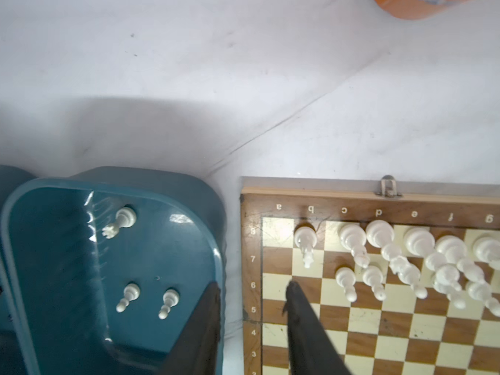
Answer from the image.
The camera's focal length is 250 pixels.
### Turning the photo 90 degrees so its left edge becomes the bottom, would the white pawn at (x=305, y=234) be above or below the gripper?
above

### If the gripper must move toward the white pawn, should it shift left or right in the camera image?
right

